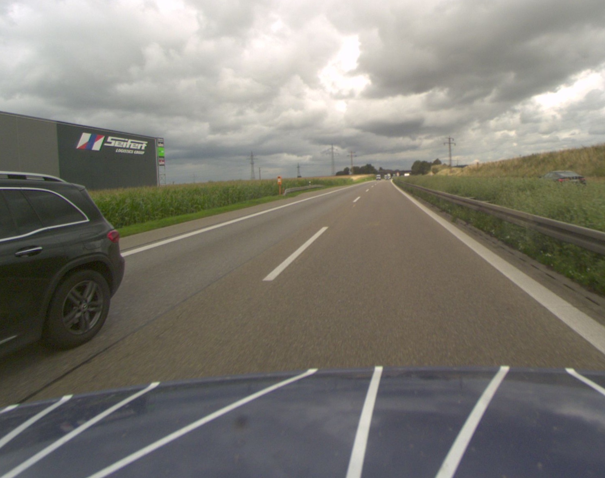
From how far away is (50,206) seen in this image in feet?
13.8

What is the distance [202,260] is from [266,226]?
17.2 feet

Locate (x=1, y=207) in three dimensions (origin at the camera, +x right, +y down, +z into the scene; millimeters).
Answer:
(-2453, -312, 3752)

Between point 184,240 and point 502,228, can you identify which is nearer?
point 502,228

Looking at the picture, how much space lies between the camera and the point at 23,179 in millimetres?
69240

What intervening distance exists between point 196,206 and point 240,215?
30.6ft

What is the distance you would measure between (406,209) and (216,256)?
35.1 ft

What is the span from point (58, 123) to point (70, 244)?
275 ft

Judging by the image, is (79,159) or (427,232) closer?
(427,232)

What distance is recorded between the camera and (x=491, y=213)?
8.79m

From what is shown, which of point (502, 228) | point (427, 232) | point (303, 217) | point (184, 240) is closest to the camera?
point (502, 228)

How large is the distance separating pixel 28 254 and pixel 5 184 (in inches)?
2974

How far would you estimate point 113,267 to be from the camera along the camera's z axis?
14.9ft

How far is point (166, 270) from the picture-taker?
7.97 metres

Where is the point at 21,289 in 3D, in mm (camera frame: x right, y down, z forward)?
(-2165, 355, 3641)

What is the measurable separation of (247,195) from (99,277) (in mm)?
31957

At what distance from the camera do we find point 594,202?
18.9ft

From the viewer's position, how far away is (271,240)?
1062 cm

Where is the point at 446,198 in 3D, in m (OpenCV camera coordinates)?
(6.35, -1.69, 15.29)

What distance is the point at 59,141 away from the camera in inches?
2960

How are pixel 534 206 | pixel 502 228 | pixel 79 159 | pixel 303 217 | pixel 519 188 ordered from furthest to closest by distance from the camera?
1. pixel 79 159
2. pixel 303 217
3. pixel 519 188
4. pixel 502 228
5. pixel 534 206

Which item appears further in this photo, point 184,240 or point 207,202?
point 207,202

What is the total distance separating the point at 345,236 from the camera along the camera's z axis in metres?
10.5
